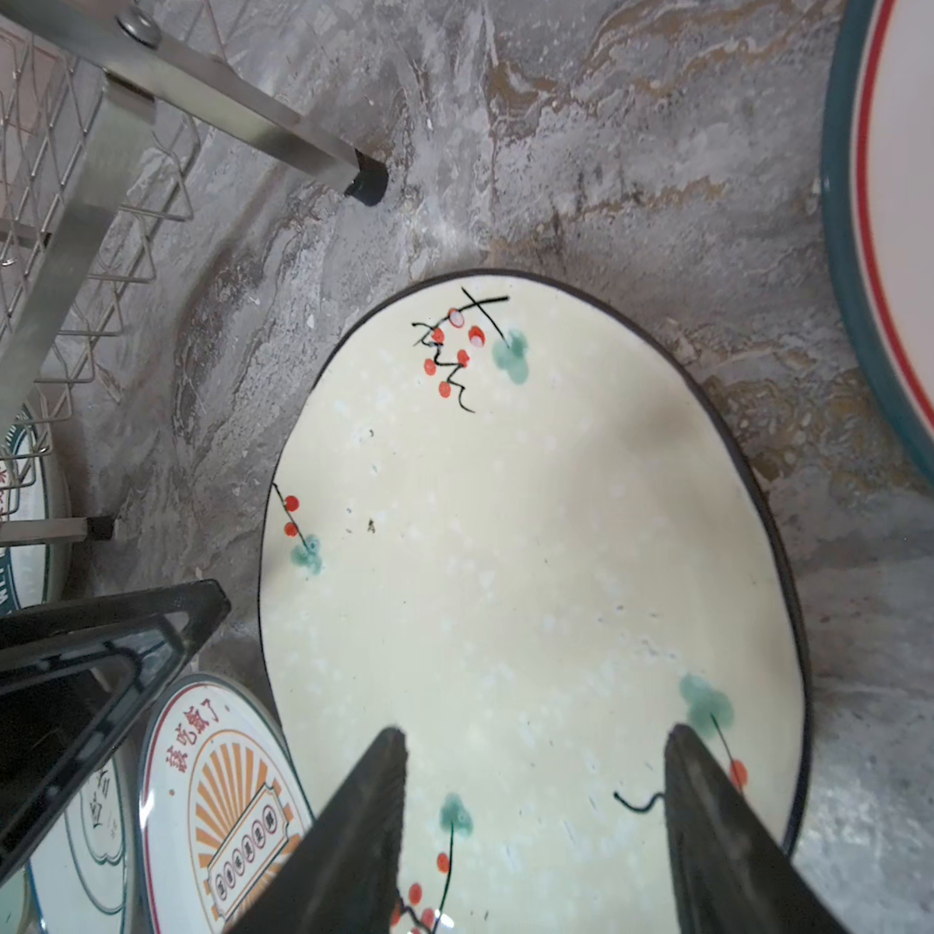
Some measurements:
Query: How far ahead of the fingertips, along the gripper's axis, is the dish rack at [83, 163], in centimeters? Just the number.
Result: 11
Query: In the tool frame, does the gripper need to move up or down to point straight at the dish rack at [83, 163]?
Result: up
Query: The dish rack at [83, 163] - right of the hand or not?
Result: No
